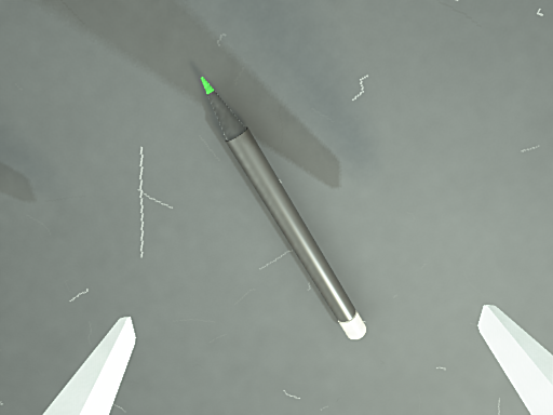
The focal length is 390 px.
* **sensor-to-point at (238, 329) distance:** 172 mm.
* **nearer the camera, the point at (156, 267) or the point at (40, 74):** The point at (40, 74).
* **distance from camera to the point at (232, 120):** 126 mm.
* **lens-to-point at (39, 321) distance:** 166 mm.
